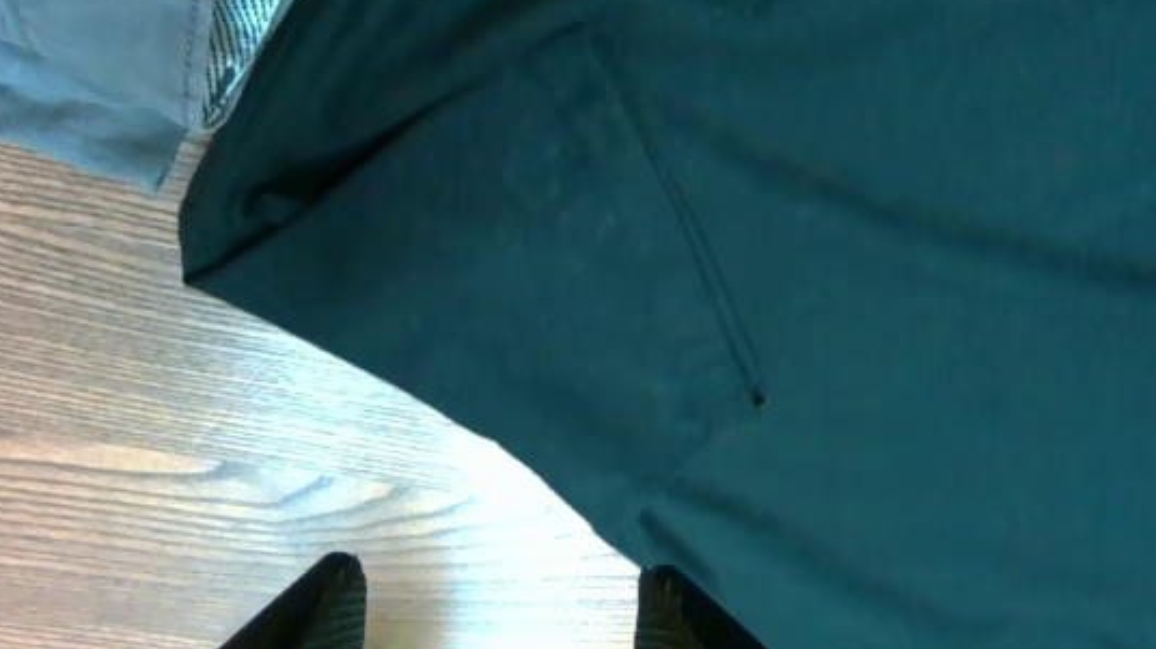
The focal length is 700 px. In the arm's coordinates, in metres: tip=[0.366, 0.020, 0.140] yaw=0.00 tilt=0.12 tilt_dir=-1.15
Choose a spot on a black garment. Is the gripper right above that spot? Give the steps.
Black garment: at (730, 212)
Where the gripper would land: (481, 198)
Gap right in the picture ≈ 0.080 m
Gap up in the picture ≈ -0.005 m
Picture right, in the arm's axes = (cos(yaw), sin(yaw)) = (cos(0.00), sin(0.00)) = (1.000, 0.000)
Picture up, in the arm's axes = (-sin(yaw), cos(yaw)) = (0.000, 1.000)
Move = gap right · picture right + gap up · picture up = 0.080 · (1.000, 0.000) + (-0.005) · (0.000, 1.000) = (0.080, -0.005) m
Target = tip + move = (0.366, 0.020) + (0.080, -0.005) = (0.446, 0.015) m
Distance to move = √(0.080² + (-0.005)²) = 0.080 m
Lined up (within 0.02 m)? 0.080 ≥ 0.02, so no
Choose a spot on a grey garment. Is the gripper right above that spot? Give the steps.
Grey garment: at (83, 50)
Where the gripper would land: (481, 198)
Gap right in the picture ≈ -0.080 m
Gap up in the picture ≈ 0.054 m
Picture right, in the arm's axes = (cos(yaw), sin(yaw)) = (cos(0.00), sin(0.00)) = (1.000, 0.000)
Picture up, in the arm's axes = (-sin(yaw), cos(yaw)) = (0.000, 1.000)
Move = gap right · picture right + gap up · picture up = -0.080 · (1.000, 0.000) + 0.054 · (0.000, 1.000) = (-0.080, 0.054) m
Target = tip + move = (0.366, 0.020) + (-0.080, 0.054) = (0.286, 0.074) m
Distance to move = √((-0.080)² + 0.054²) = 0.097 m
Lined up (within 0.02 m)? 0.097 ≥ 0.02, so no
